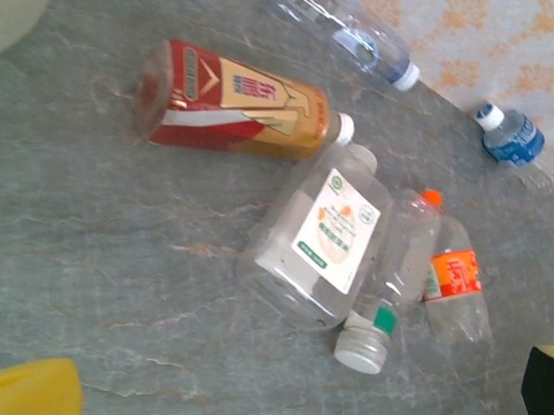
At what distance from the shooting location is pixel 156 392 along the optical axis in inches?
11.87

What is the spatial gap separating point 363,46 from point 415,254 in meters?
0.233

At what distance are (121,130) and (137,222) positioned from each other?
0.229 ft

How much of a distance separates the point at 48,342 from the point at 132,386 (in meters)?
0.059

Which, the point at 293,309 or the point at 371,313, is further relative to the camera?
the point at 371,313

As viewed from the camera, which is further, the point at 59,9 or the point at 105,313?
the point at 59,9

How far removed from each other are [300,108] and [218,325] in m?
0.176

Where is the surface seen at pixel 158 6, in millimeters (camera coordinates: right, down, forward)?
(-100, -170, 382)

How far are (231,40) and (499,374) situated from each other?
1.518 ft

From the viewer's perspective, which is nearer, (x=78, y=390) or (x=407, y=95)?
(x=78, y=390)

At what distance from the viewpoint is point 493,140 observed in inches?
23.42

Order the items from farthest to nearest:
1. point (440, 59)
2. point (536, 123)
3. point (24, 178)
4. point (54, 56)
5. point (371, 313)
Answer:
point (536, 123) → point (440, 59) → point (371, 313) → point (54, 56) → point (24, 178)

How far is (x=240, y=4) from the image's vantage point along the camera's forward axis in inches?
17.08

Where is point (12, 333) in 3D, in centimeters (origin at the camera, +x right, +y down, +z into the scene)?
(-15.3, 7.3, 26.7)

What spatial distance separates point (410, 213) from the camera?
403 mm

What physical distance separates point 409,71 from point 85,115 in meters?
0.340

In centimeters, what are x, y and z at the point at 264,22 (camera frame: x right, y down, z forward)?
(-1.2, -18.4, 44.7)

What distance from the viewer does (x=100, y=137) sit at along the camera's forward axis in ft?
1.068

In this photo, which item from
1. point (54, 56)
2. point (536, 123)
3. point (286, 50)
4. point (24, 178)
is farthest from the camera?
point (536, 123)

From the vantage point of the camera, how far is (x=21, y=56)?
31.0 cm

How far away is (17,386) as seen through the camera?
0.262 ft

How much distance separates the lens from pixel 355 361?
1.179 ft

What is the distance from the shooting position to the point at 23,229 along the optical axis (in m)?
0.284
